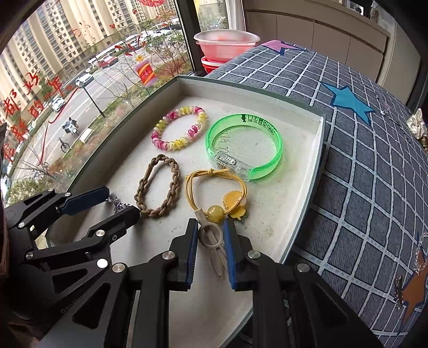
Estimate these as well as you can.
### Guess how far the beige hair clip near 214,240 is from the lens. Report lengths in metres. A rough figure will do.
0.12 metres

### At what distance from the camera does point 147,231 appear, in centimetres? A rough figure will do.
14 centimetres

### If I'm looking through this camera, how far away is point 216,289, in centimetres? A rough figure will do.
11 centimetres

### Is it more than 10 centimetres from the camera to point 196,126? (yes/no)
yes

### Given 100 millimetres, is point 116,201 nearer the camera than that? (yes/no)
no

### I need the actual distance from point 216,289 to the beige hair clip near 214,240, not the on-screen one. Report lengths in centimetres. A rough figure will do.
4 centimetres

